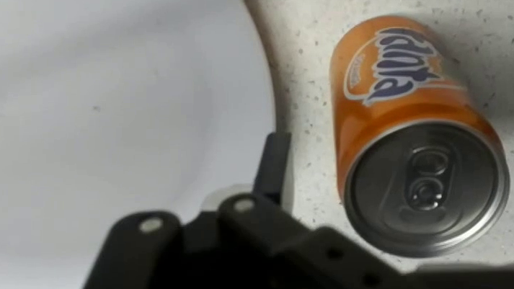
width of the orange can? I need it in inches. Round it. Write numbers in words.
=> Two inches
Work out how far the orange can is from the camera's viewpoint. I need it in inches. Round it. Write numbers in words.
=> Seven inches
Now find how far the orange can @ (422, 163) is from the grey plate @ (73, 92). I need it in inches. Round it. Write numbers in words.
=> Seven inches
